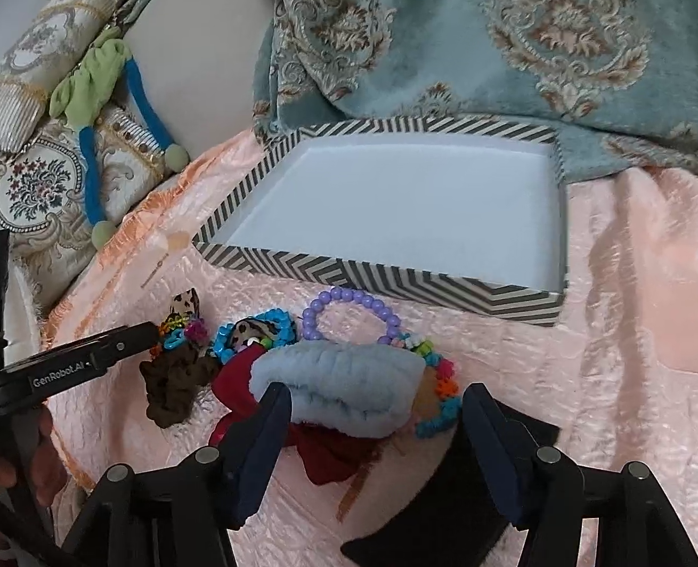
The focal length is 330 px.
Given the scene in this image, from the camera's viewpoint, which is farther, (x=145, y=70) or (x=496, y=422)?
(x=145, y=70)

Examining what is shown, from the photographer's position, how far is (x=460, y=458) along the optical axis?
126 millimetres

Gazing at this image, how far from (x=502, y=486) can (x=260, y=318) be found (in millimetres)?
210

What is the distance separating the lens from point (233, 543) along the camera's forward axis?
139 millimetres

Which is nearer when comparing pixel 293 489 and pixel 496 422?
pixel 496 422

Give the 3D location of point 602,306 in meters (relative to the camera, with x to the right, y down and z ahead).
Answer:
(0.166, 0.012, 0.169)

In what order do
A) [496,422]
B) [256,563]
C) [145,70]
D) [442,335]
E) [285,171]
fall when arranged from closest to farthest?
[496,422] → [256,563] → [442,335] → [285,171] → [145,70]

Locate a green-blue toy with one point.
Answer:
(97,87)

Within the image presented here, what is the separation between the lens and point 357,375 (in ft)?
0.454

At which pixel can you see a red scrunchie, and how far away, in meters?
(326,447), 0.151 meters

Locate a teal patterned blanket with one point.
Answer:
[528,34]

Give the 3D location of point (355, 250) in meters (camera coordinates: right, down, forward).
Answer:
(0.006, -0.028, 0.277)

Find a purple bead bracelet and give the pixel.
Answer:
(349, 303)

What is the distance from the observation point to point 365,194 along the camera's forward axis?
1.071ft

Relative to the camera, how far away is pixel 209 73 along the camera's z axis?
0.538 m

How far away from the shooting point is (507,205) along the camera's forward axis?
26.0 centimetres

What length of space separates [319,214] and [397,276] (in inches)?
5.84

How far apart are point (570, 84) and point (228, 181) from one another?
19.04 inches

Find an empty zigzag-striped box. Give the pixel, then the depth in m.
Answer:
(368,277), 0.221 m

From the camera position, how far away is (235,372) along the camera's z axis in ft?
0.625

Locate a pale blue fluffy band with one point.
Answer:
(337, 385)

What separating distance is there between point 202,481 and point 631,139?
1.535ft

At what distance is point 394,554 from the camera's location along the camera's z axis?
0.331 ft
